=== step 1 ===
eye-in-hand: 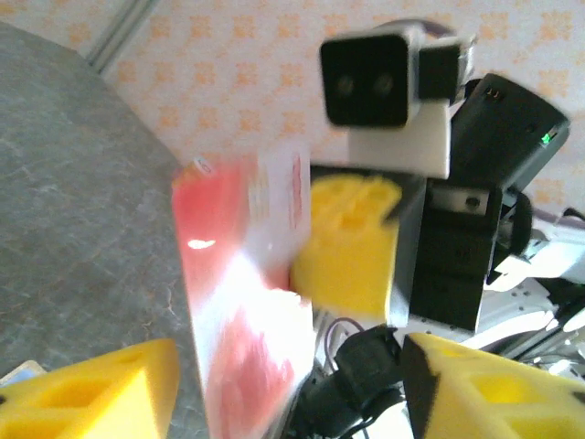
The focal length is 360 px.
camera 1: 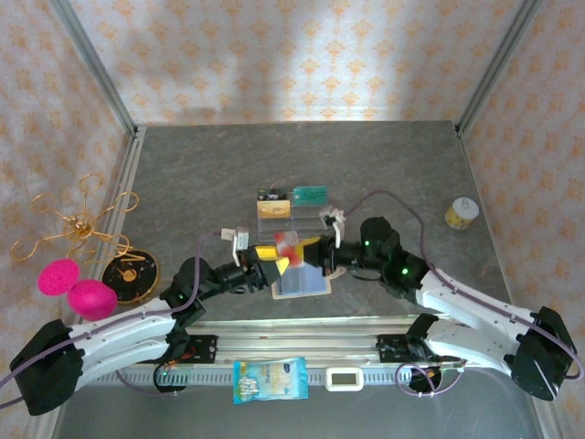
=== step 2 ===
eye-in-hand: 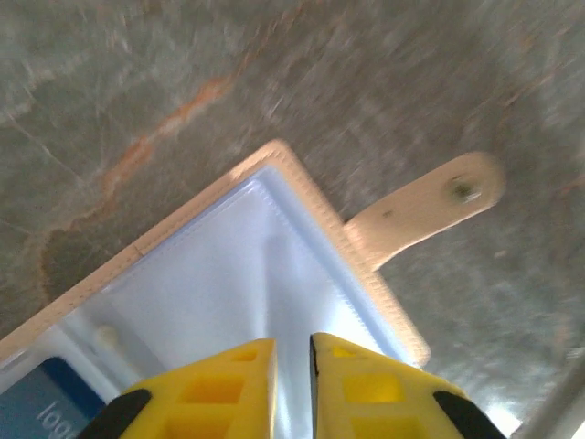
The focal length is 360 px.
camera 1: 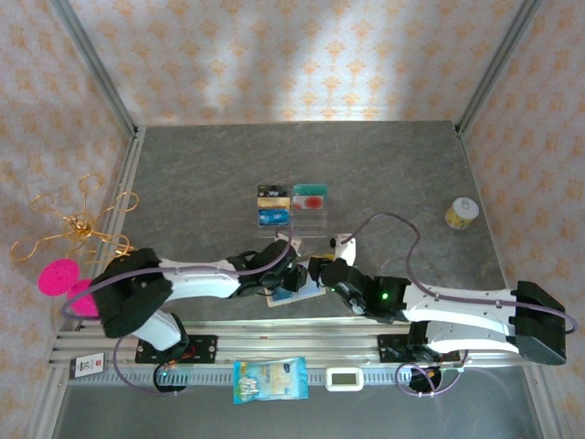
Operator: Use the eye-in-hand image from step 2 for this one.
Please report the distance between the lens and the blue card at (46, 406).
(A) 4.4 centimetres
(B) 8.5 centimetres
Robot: B
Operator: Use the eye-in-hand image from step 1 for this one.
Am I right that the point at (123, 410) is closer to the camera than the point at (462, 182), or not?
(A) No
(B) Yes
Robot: B
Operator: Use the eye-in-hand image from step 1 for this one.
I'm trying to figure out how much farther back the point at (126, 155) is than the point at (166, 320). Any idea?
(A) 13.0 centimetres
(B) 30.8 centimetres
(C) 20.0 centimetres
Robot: C
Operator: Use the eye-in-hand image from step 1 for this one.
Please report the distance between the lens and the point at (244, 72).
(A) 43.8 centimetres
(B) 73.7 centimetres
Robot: B
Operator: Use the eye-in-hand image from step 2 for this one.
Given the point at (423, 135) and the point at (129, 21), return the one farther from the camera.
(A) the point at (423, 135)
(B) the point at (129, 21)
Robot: A
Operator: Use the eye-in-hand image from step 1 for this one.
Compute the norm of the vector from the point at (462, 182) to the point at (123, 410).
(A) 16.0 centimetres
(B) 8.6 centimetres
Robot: A
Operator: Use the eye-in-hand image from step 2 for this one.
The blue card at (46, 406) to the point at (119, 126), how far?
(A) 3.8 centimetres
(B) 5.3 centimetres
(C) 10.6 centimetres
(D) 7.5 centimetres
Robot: D
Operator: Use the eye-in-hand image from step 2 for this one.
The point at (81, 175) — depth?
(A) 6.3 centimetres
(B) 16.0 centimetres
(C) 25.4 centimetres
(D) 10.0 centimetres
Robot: D
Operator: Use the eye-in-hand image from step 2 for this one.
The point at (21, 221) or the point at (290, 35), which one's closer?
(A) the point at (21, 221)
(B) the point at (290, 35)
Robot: A
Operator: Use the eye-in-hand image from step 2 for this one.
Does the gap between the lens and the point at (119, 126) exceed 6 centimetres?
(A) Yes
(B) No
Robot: A
